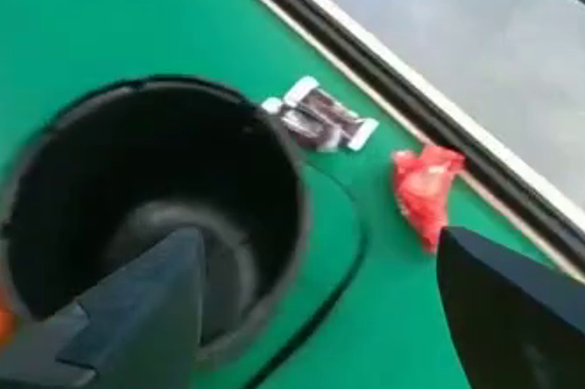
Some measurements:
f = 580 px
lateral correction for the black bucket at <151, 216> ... Left
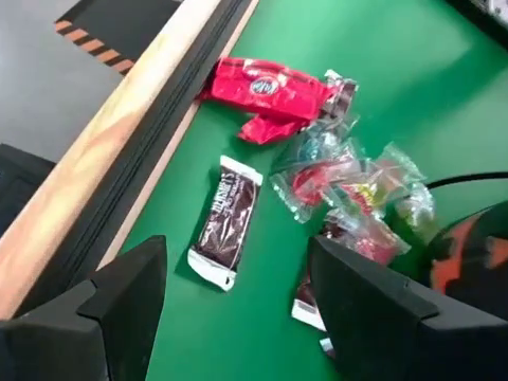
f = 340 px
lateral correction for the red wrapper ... Right
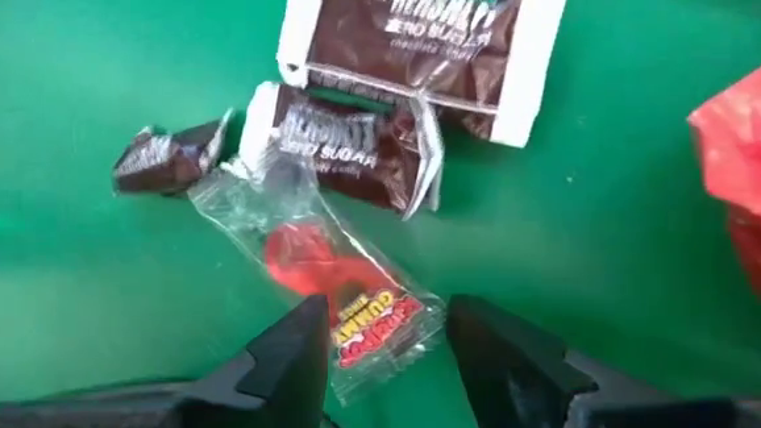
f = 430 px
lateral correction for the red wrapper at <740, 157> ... Right
